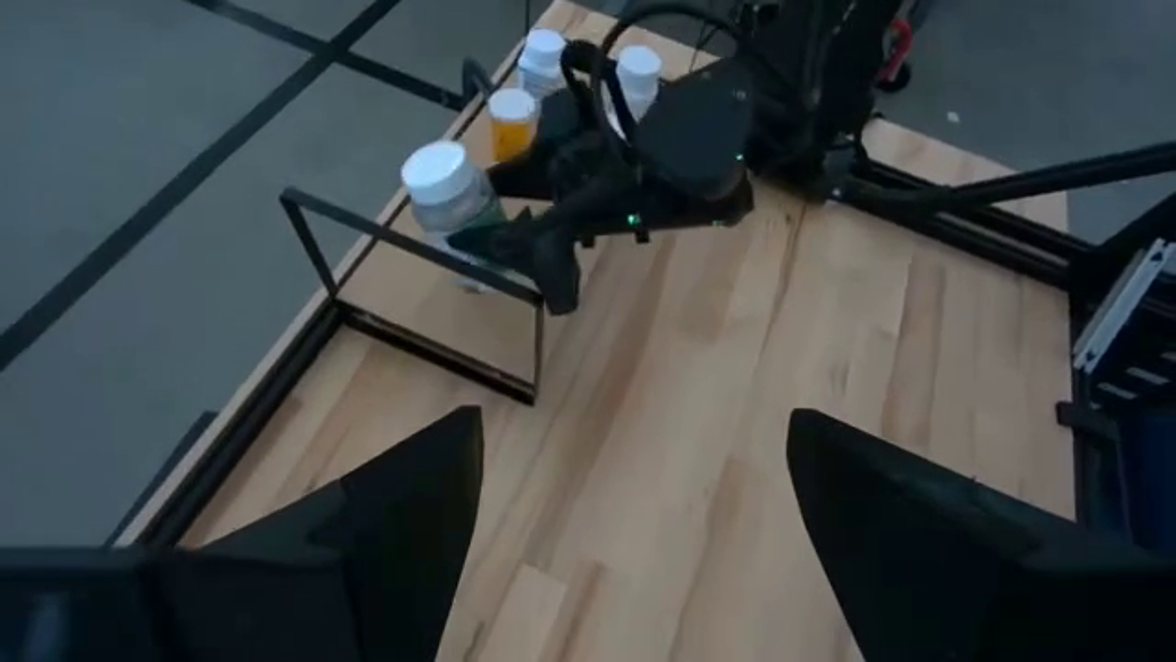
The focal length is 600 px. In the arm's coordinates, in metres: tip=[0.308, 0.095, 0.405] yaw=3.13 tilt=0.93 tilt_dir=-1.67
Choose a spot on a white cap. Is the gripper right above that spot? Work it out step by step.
White cap: at (438, 171)
Going straight down, the gripper lands at: (543, 655)
Gap right in the image ≈ -0.097 m
Gap up in the image ≈ 0.282 m
Image right, in the arm's axes = (cos(yaw), sin(yaw)) = (cos(3.13), sin(3.13)) = (-1.000, 0.012)
Image up, in the arm's axes = (-sin(yaw), cos(yaw)) = (-0.012, -1.000)
Move = gap right × image right + gap up × image up = -0.097 × (-1.000, 0.012) + 0.282 × (-0.012, -1.000) = (0.094, -0.283) m
New position = tip + move = (0.308, 0.095) + (0.094, -0.283) = (0.402, -0.188) m
Length of the move = √(0.094² + (-0.283)²) = 0.298 m
Lined up (within 0.02 m)? 0.298 ≥ 0.02, so no
